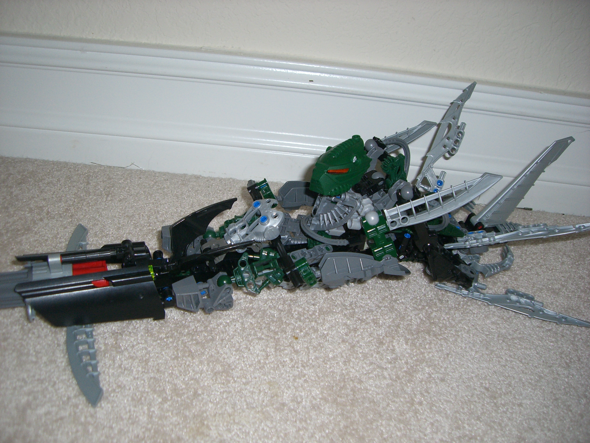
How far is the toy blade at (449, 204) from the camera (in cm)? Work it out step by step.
Edges: (386, 220), (502, 177)
True size ≈ 8.8 cm
Apparent size = √((502 - 386)² + (220 - 177)²) = 124 px
Focal length ≈ 650 px
Distance = focal length × true size / apparent size = 650 × 8.8 / 124 = 46.1 cm
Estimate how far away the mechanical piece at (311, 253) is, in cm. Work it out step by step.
Edges: (291, 258), (332, 248)
True size ≈ 3.0 cm
Apparent size = √((332 - 291)² + (258 - 248)²) = 42 px
Distance = focal length × true size / apparent size = 650 × 3.0 / 42 = 46.4 cm
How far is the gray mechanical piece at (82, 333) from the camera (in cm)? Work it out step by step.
Edges: (77, 225), (93, 405)
True size ≈ 11.8 cm
Apparent size = √((93 - 77)² + (405 - 225)²) = 181 px
Distance = focal length × true size / apparent size = 650 × 11.8 / 181 = 42.4 cm
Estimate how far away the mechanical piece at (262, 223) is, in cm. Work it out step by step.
Edges: (225, 232), (279, 232)
True size ≈ 3.9 cm
Apparent size = 279 - 225 = 54 px
Distance = focal length × true size / apparent size = 650 × 3.9 / 54 = 46.9 cm
